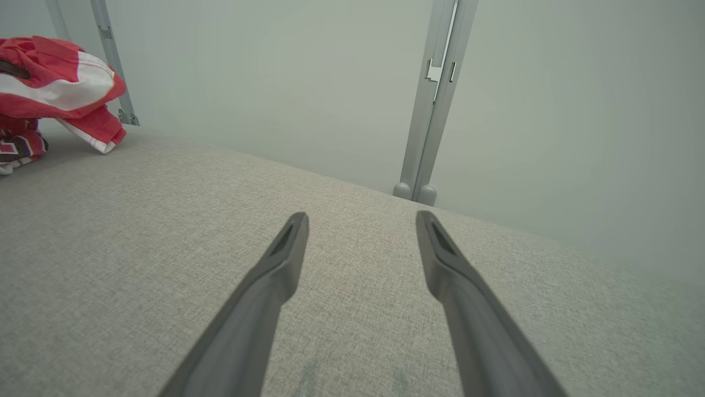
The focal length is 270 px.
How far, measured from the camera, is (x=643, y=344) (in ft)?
0.573

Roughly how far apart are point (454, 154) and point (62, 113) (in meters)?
0.604

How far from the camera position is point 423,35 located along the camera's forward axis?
1.571 ft

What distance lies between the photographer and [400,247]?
234 millimetres

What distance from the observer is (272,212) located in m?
0.257

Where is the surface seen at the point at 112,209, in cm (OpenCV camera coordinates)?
(-21.5, 1.1, 23.5)

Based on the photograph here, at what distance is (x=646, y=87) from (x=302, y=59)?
608 millimetres

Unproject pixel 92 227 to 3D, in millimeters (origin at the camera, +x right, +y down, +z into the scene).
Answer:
(-213, 24, 213)

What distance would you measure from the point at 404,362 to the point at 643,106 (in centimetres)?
55.8

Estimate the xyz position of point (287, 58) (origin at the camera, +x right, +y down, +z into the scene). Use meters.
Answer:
(-0.145, -0.307, 0.593)

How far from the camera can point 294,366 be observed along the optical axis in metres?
0.138

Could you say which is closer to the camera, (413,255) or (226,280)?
(226,280)

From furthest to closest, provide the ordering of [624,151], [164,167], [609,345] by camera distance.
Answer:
1. [624,151]
2. [164,167]
3. [609,345]

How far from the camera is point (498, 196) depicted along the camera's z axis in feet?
1.845

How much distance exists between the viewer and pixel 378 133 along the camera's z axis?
0.590 metres

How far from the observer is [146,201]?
0.250 metres

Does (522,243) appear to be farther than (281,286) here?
Yes

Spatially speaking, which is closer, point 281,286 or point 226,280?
point 281,286

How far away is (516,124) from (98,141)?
2.103 feet

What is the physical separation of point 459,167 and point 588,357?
44.3cm

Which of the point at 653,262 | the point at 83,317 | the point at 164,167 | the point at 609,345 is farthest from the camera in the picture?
the point at 653,262

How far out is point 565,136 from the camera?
0.471 meters

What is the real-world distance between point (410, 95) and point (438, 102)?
5.7cm
